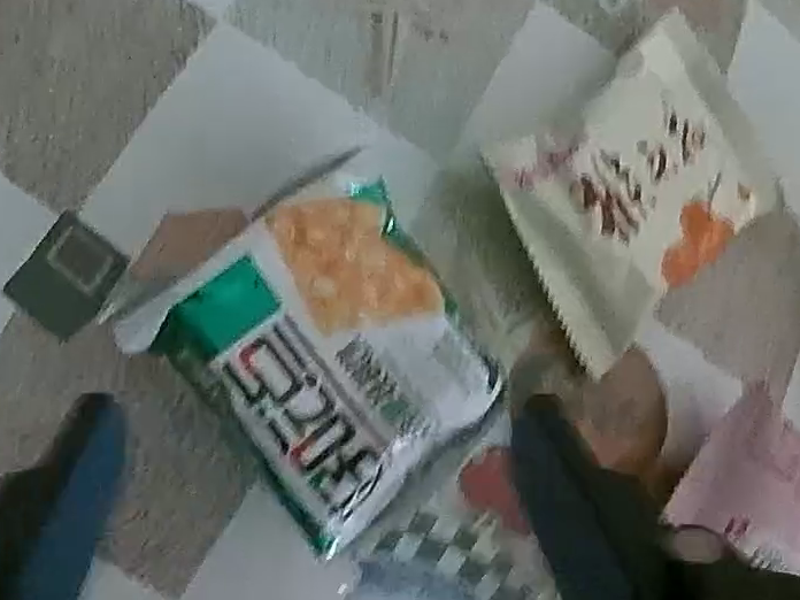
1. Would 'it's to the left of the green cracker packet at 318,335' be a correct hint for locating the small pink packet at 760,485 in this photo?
No
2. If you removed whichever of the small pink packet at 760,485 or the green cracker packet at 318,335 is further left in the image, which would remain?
The small pink packet
